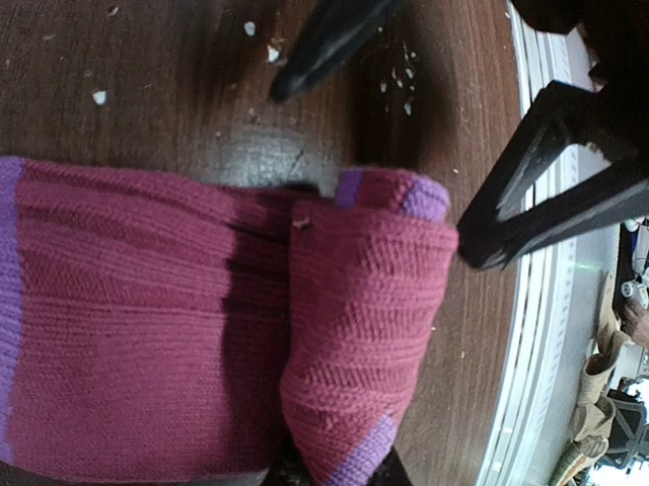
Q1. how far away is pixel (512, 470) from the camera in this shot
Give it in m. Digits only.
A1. 0.237

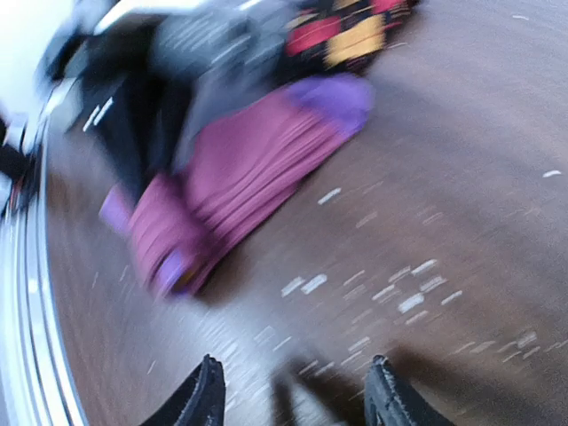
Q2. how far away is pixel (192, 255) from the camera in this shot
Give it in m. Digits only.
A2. 0.125

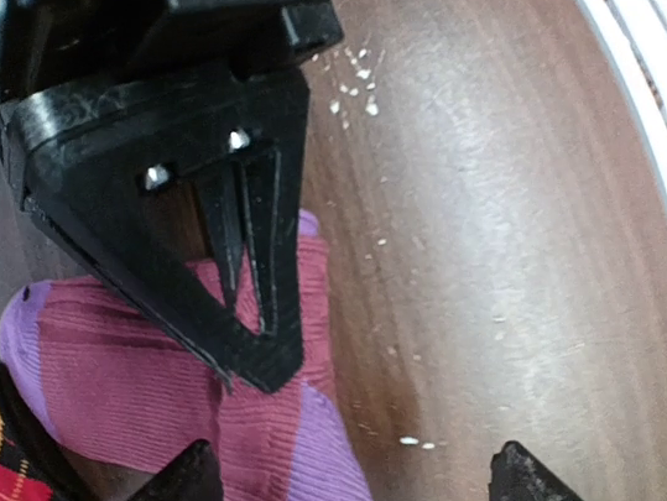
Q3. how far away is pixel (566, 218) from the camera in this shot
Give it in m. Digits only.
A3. 0.133

